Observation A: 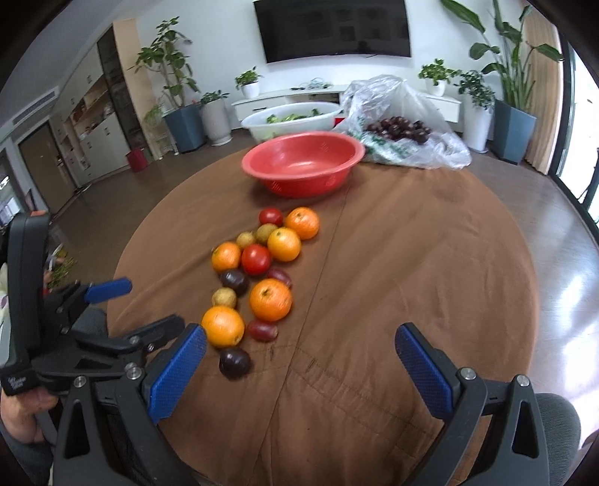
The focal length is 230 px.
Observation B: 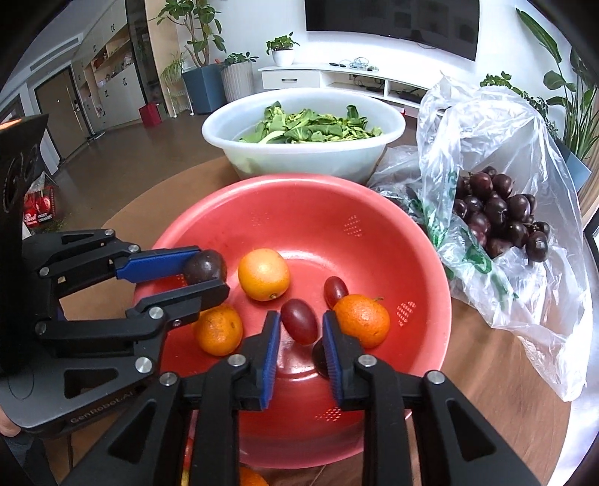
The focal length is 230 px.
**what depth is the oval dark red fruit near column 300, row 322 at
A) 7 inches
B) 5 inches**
B

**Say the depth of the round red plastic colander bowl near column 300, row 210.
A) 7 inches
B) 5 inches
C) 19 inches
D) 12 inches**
A

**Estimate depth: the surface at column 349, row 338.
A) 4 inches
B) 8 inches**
A

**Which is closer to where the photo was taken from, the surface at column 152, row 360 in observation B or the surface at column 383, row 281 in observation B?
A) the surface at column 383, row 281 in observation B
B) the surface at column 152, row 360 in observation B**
B

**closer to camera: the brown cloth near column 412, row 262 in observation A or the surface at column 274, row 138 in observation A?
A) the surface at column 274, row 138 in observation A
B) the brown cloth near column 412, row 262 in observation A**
B

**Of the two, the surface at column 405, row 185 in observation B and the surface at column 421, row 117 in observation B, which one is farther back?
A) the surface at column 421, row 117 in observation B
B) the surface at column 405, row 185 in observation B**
B

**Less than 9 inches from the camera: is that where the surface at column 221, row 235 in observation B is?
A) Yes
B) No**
A

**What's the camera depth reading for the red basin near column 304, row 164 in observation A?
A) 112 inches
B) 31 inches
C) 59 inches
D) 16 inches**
D

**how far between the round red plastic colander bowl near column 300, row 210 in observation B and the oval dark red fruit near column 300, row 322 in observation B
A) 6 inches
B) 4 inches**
B

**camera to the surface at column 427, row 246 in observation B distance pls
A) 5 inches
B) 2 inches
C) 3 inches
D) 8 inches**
A

